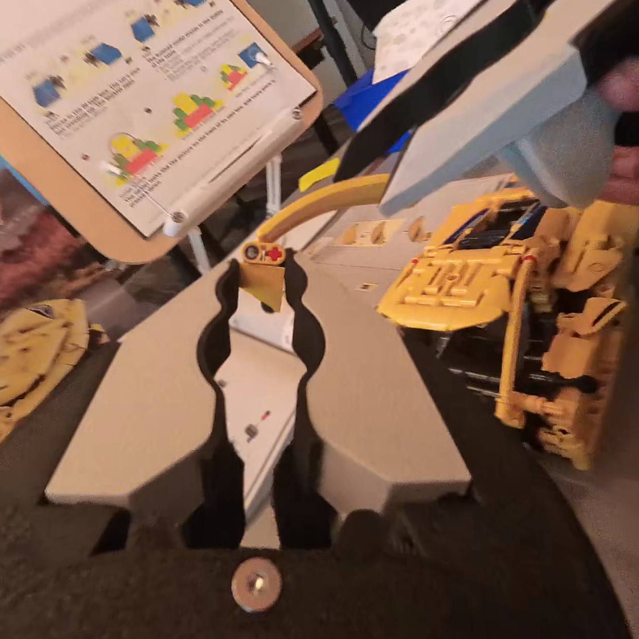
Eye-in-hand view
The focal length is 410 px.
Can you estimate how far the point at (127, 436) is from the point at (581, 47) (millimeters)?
145 mm.
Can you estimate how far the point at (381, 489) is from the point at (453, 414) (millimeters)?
22 mm.
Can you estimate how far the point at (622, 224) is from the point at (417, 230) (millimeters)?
196 mm.
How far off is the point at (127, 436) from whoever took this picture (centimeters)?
6.9 cm.
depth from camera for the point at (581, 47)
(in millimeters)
115 mm.
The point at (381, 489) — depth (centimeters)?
6.8 cm.
